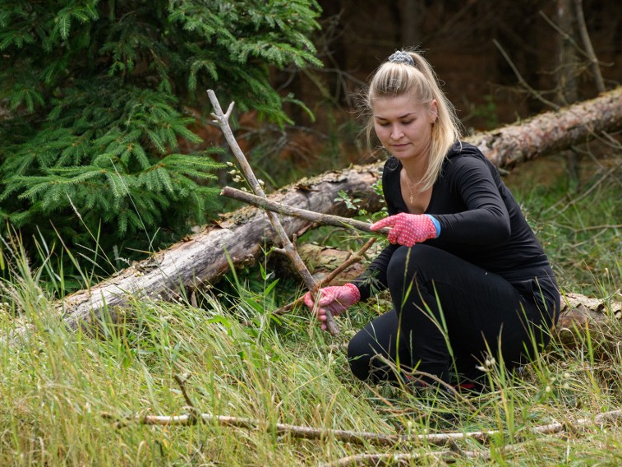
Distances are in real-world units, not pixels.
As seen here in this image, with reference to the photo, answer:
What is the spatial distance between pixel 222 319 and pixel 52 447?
1276 millimetres

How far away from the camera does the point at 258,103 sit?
26.4 feet

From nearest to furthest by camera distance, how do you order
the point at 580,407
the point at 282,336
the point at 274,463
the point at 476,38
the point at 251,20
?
the point at 274,463 → the point at 580,407 → the point at 282,336 → the point at 251,20 → the point at 476,38

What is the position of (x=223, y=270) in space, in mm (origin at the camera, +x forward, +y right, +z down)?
(6852, -427, 181)

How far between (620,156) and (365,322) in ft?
18.7

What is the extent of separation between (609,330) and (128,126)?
2.71 metres

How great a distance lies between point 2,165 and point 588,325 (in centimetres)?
295

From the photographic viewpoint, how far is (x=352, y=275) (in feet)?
25.0

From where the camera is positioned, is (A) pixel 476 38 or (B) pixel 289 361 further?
(A) pixel 476 38

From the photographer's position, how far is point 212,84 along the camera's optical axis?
7.97m

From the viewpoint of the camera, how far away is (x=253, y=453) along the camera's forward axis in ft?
13.8

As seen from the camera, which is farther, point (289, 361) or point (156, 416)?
point (289, 361)

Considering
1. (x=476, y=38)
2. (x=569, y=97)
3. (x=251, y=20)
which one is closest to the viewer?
(x=251, y=20)

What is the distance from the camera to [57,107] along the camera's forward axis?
24.2ft

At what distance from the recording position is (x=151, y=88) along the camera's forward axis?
799cm

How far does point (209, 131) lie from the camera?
1356 centimetres

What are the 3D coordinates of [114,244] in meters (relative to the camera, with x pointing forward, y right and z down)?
(7.40, -1.03, 0.06)

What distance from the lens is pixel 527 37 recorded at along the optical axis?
2061cm

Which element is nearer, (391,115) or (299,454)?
(299,454)

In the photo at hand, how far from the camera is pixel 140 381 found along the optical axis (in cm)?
480

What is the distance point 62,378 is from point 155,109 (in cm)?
333

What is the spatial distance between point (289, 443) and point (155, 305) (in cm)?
153

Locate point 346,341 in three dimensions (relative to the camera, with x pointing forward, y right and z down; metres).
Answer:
(6.10, 0.15, 0.47)
